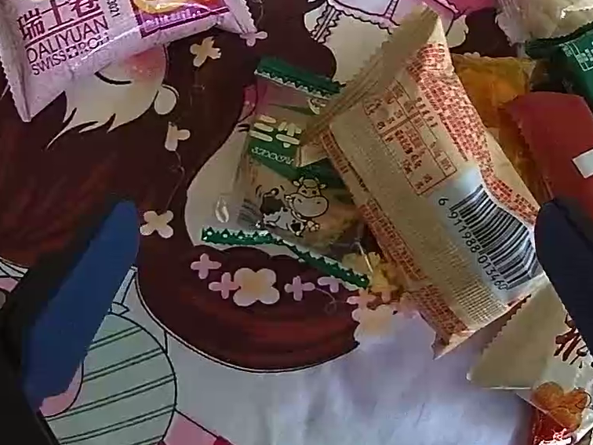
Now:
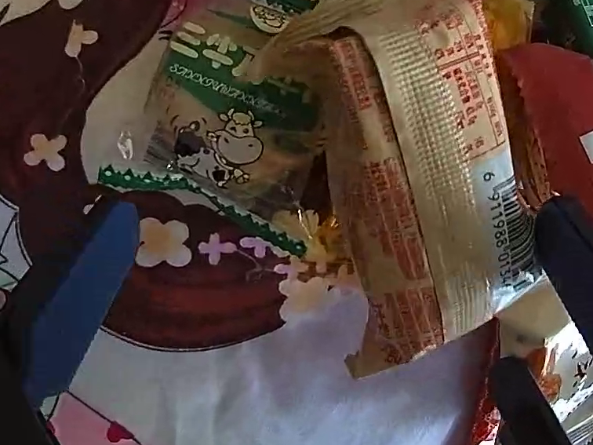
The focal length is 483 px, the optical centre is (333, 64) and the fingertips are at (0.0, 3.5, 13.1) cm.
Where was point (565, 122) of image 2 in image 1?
[560, 152]
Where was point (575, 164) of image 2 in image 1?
[572, 182]
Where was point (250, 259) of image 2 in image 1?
[327, 294]
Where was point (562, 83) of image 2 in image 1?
[553, 121]
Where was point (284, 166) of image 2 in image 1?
[346, 218]
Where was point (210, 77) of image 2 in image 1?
[283, 154]
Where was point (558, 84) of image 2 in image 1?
[550, 122]
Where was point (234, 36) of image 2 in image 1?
[298, 122]
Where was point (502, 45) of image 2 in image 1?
[505, 99]
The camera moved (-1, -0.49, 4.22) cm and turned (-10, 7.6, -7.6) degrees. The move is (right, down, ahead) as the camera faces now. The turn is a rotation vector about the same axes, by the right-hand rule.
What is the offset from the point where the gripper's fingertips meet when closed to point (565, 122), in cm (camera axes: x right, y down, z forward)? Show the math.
In image 1: (560, 152)
Lens distortion: large, but it has little effect on this depth
Corrected for the turn = (560, 152) rotated by (10, -7.6, 7.6) degrees = (475, 88)
Shift in x = 475 - 565 = -90 px
Pixels from centre = 475 - 333 = 142 px
Depth = (focal length · move right - pixels from centre · move ahead) / shift = (483 · (-1) - 142 · 4.22) / (-90) = (-483 - 599.24) / (-90) = -1082.24 / (-90) = 12.0 cm
Right of the camera ≈ 6.3 cm
Down from the camera ≈ 1.6 cm
From the fingertips = (right, down, depth) - fingertips = (6.3, 1.6, 12.0) - (0.0, 3.5, 13.1) = (6.3, -1.9, -1.1) cm
Would the fingertips close on that exact spot? no
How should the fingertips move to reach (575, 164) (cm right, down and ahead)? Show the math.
In image 1: (572, 182)
Lens distortion: large, but it has little effect on this depth
Corrected for the turn = (572, 182) rotated by (10, -7.6, 7.6) degrees = (480, 116)
Shift in x = 480 - 575 = -95 px
Pixels from centre = 480 - 333 = 147 px
Depth = (focal length · move right - pixels from centre · move ahead) / shift = (483 · (-1) - 147 · 4.22) / (-95) = (-483 - 620.34) / (-95) = -1103.34 / (-95) = 11.6 cm
Right of the camera ≈ 6.5 cm
Down from the camera ≈ 2.7 cm
From the fingertips = (right, down, depth) - fingertips = (6.5, 2.7, 11.6) - (0.0, 3.5, 13.1) = (6.5, -0.8, -1.5) cm
Would the fingertips close on that exact spot? no
